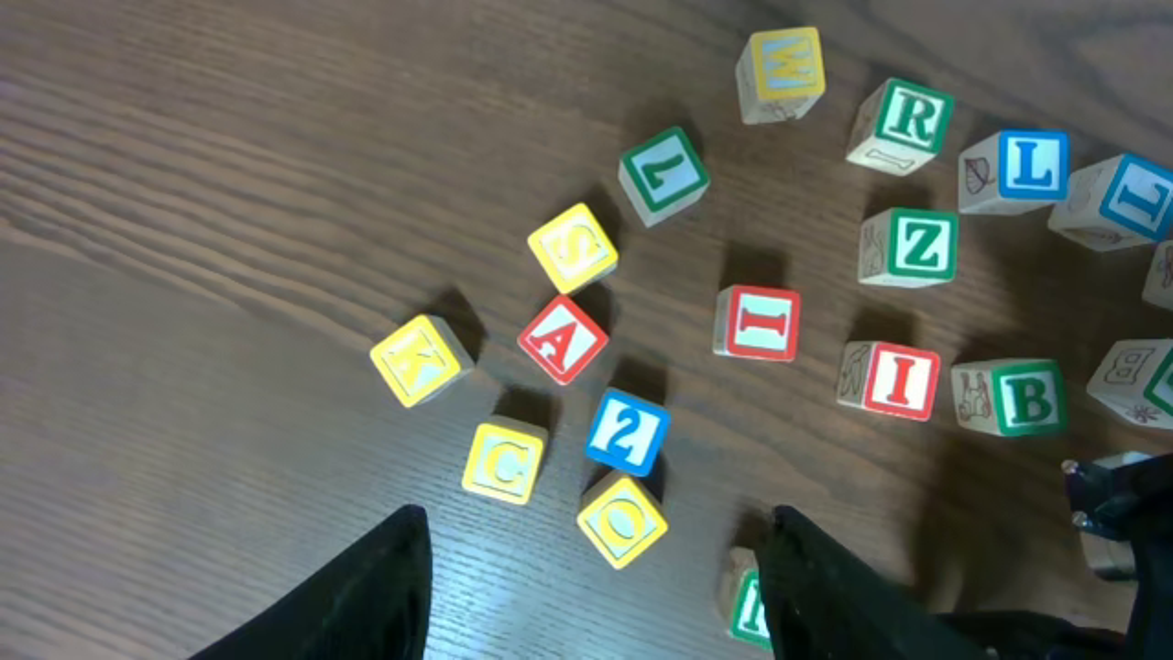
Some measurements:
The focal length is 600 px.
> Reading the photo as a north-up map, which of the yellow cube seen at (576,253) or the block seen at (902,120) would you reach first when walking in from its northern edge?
The block.
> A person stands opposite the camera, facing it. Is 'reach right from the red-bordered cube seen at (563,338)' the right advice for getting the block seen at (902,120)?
No.
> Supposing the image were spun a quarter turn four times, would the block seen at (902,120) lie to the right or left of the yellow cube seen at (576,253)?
Right.
